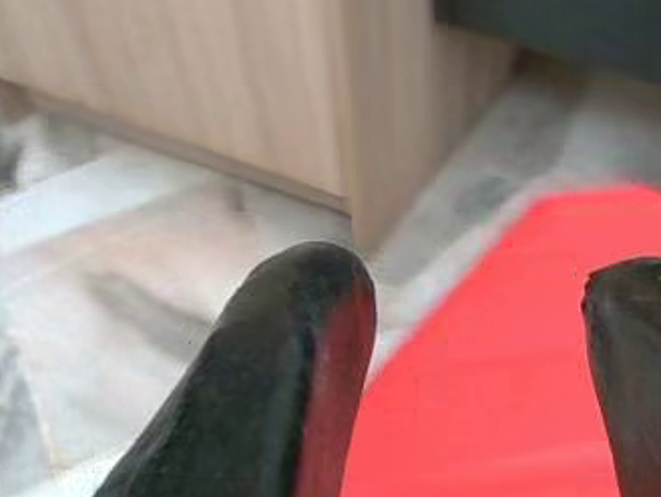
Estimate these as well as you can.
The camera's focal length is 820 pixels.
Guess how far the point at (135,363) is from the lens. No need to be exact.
The camera is 0.89 metres from the point at (135,363).
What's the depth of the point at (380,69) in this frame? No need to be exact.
0.83 metres.
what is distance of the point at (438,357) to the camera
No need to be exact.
I'd say 0.30 metres.
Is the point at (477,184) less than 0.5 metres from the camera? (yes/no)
No.
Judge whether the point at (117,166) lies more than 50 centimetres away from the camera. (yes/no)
Yes.
